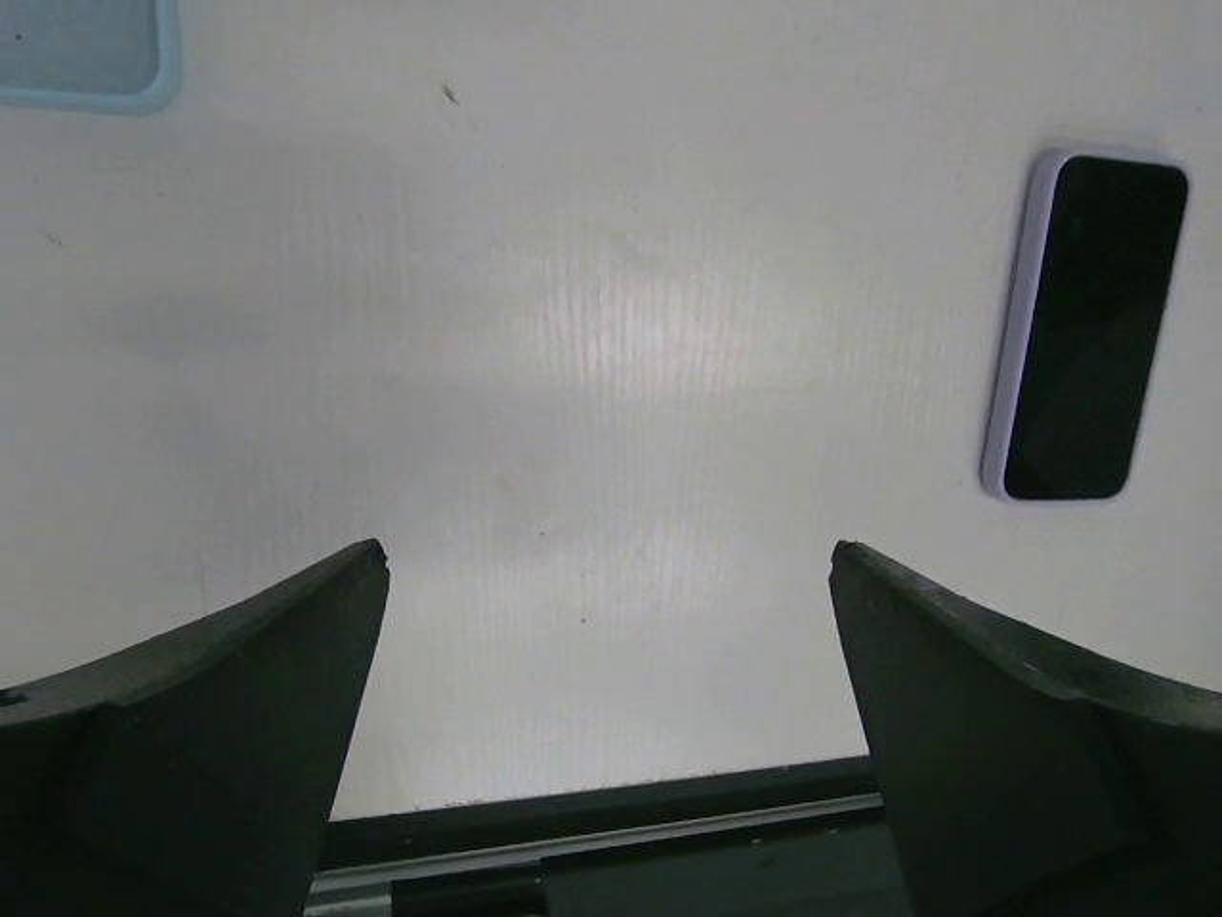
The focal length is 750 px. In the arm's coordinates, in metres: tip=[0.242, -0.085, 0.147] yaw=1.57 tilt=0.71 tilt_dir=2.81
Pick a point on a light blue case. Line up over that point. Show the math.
Light blue case: pixel (86, 56)
Spot straight below the gripper: (514, 437)
Error right in the image ≈ -0.121 m
Error up in the image ≈ 0.119 m
Image right, in the arm's axes = (cos(yaw), sin(yaw)) = (cos(1.57), sin(1.57)) = (0.001, 1.000)
Image up, in the arm's axes = (-sin(yaw), cos(yaw)) = (-1.000, 0.001)
Move = error right × image right + error up × image up = -0.121 × (0.001, 1.000) + 0.119 × (-1.000, 0.001) = (-0.119, -0.121) m
Target = tip + move = (0.242, -0.085) + (-0.119, -0.121) = (0.123, -0.206) m
Distance to move = √((-0.119)² + (-0.121)²) = 0.170 m
Lined up before the move (within 0.02 m)? 0.170 ≥ 0.02, so no
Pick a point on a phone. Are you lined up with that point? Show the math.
Phone: pixel (1104, 211)
Spot straight below the gripper: (514, 437)
Error right in the image ≈ 0.241 m
Error up in the image ≈ 0.085 m
Image right, in the arm's axes = (cos(yaw), sin(yaw)) = (cos(1.57), sin(1.57)) = (0.001, 1.000)
Image up, in the arm's axes = (-sin(yaw), cos(yaw)) = (-1.000, 0.001)
Move = error right × image right + error up × image up = 0.241 × (0.001, 1.000) + 0.085 × (-1.000, 0.001) = (-0.085, 0.241) m
Target = tip + move = (0.242, -0.085) + (-0.085, 0.241) = (0.157, 0.156) m
Distance to move = √((-0.085)² + 0.241²) = 0.256 m
Lined up (within 0.02 m)? 0.256 ≥ 0.02, so no
